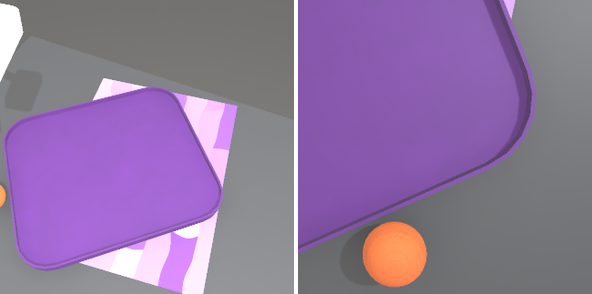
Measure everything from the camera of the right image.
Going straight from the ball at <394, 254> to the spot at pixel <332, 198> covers 6 centimetres.
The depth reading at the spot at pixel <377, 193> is 27 centimetres.
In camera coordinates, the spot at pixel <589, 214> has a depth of 30 centimetres.
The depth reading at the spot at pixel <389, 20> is 26 centimetres.
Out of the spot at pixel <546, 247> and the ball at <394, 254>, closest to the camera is the ball at <394, 254>.
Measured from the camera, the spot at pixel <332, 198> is 27 centimetres away.
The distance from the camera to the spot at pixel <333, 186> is 27 centimetres.
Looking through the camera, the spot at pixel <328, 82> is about 26 centimetres away.
